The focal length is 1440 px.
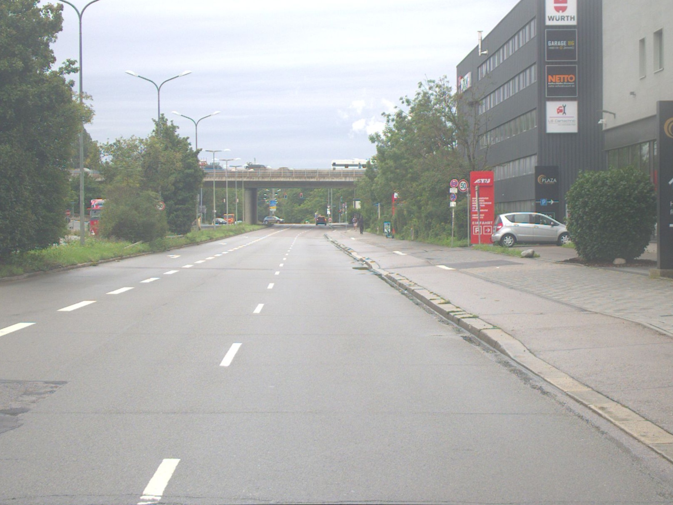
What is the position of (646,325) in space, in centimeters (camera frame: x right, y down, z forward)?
(382, 90, 1783)

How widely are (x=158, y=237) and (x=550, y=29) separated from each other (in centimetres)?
2101

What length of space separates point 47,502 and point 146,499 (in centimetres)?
54

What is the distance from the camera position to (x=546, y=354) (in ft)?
52.4

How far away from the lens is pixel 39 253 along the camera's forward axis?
43477mm

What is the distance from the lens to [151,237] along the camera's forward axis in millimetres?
66457

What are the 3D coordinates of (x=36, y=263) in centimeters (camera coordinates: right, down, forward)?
(-785, 29, 3762)

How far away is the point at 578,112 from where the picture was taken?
6870 centimetres

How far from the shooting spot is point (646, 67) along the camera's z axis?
5544cm

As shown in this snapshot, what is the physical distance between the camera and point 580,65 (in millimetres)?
68591

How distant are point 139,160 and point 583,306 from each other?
1995 inches

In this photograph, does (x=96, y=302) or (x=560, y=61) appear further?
(x=560, y=61)

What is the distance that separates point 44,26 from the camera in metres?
34.2

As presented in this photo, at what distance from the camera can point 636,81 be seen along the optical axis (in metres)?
57.4

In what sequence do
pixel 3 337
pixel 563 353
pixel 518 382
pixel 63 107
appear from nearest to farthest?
1. pixel 518 382
2. pixel 563 353
3. pixel 3 337
4. pixel 63 107

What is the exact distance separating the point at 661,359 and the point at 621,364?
1.53 ft

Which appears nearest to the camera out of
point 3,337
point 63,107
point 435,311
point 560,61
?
point 3,337

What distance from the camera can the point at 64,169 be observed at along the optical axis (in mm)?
40355

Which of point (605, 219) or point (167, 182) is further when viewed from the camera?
point (167, 182)

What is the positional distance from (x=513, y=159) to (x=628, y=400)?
6164 cm

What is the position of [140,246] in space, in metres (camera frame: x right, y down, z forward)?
(-8.16, -0.24, 59.90)

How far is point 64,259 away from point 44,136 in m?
5.48
